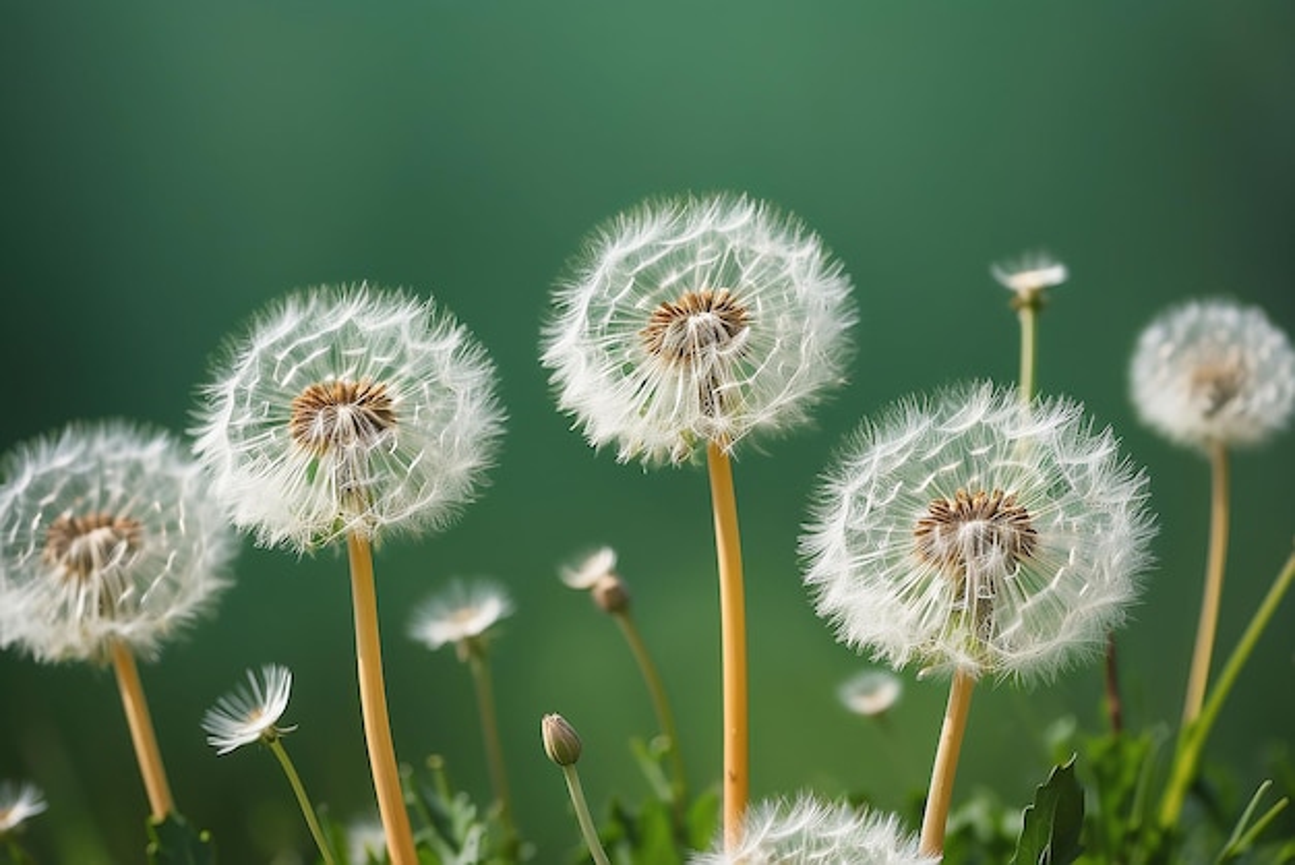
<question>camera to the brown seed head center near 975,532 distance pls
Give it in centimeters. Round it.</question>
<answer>~31cm.</answer>
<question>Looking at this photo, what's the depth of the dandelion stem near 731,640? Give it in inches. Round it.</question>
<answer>~13in.</answer>
